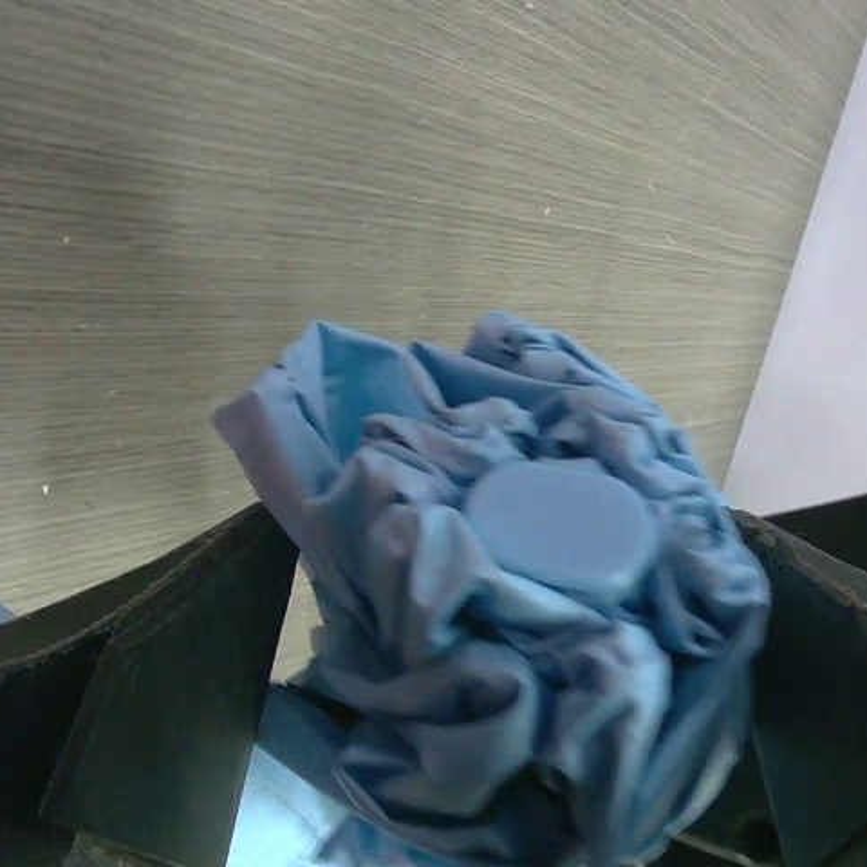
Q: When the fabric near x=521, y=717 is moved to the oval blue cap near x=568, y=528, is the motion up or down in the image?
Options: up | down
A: up
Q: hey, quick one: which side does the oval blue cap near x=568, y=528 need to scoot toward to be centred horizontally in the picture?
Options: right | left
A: left
